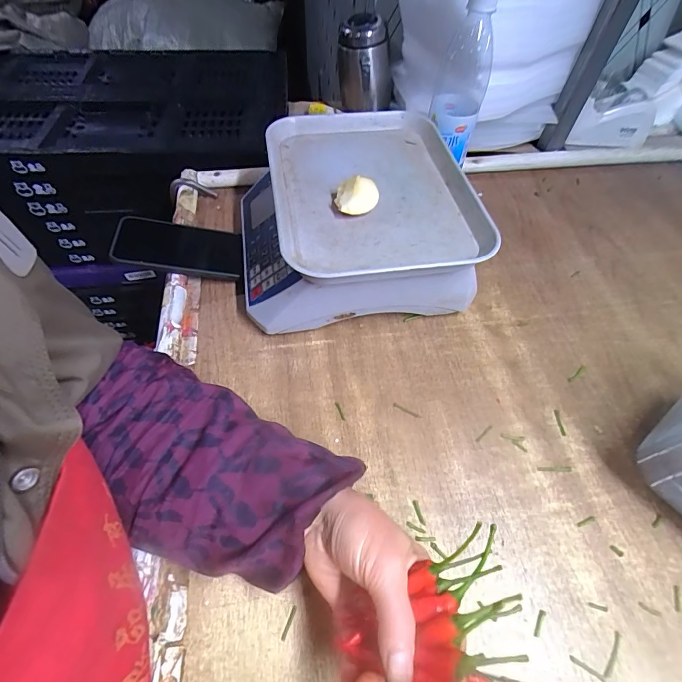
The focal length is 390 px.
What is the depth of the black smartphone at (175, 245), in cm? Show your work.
Edge pixels: (112, 239), (242, 261)
Real size parallel to the image plane ≈ 16.1 cm
Size in the image = √((242 - 112)² + (261 - 239)²) = 132 px
Depth = focal length × real size / size in the image = 390 × 16.1 / 132 = 47.6 cm
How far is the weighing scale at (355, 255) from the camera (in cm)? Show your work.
Edge pixels: (240, 236), (501, 236)
Real size parallel to the image plane ≈ 31.8 cm
Size in the image = 501 - 240 = 261 px
Depth = focal length × real size / size in the image = 390 × 31.8 / 261 = 47.5 cm
